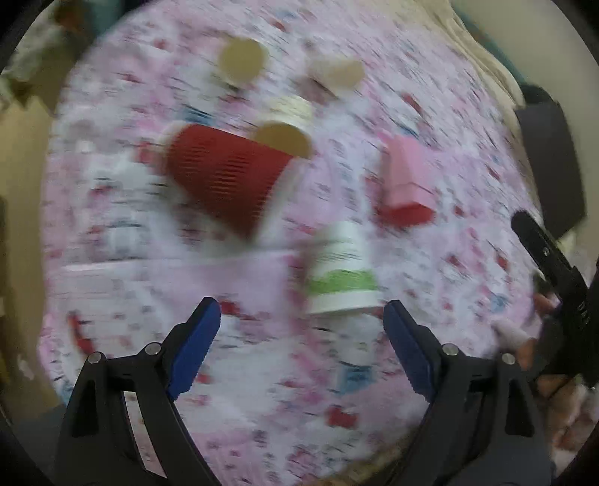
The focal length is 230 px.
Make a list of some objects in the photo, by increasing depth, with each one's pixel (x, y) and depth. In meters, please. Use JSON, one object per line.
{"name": "red cup", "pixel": [233, 177], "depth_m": 0.164}
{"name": "white green paper cup", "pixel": [340, 277], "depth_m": 0.187}
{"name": "small yellow cup", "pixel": [285, 128], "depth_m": 0.195}
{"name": "small yellow cup", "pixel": [241, 60], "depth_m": 0.212}
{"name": "pink box", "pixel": [409, 199], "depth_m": 0.239}
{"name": "small yellow cup", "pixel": [340, 74], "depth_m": 0.253}

